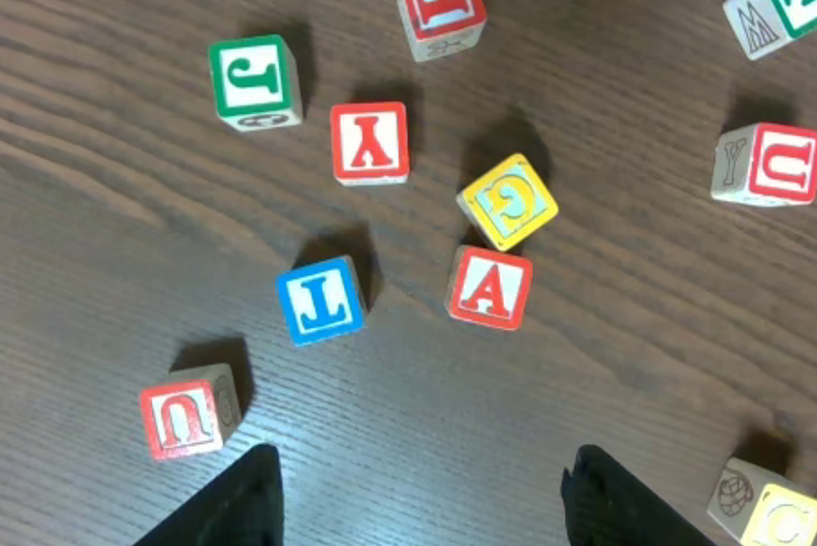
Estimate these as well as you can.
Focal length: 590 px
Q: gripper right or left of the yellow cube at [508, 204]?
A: left
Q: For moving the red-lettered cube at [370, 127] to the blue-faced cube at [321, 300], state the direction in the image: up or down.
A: down
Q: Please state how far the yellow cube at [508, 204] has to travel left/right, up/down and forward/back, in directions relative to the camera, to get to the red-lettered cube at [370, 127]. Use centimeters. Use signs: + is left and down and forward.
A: [5.6, -3.0, -0.4]
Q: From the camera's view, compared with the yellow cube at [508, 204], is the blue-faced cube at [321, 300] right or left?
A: left
